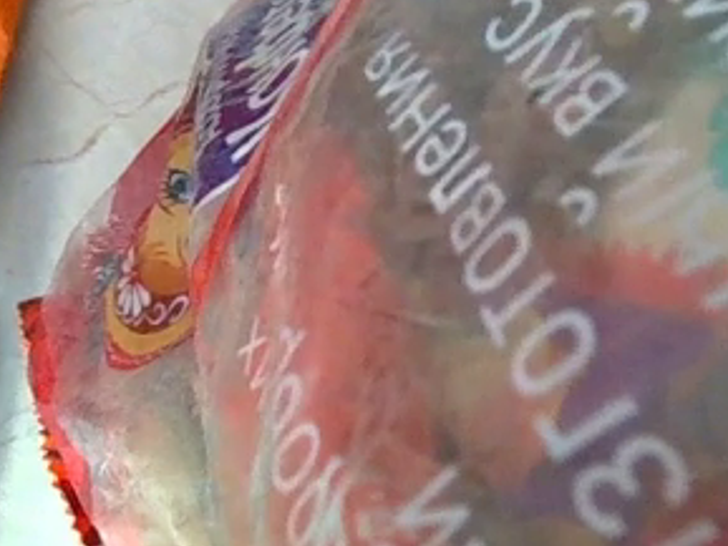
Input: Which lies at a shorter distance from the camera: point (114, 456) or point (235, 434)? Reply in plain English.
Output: That would be point (235, 434).
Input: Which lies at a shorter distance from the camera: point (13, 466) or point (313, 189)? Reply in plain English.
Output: That would be point (313, 189).
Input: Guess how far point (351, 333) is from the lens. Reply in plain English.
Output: Around 7.0 centimetres.
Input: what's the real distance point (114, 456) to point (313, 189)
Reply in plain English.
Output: It comes to 6.8 centimetres.
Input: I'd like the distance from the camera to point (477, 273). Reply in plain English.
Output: The camera is 6.5 centimetres from point (477, 273).
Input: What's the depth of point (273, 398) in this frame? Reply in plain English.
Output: I'd say 7.4 centimetres.
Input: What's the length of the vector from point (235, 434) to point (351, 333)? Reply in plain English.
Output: ~1.3 centimetres
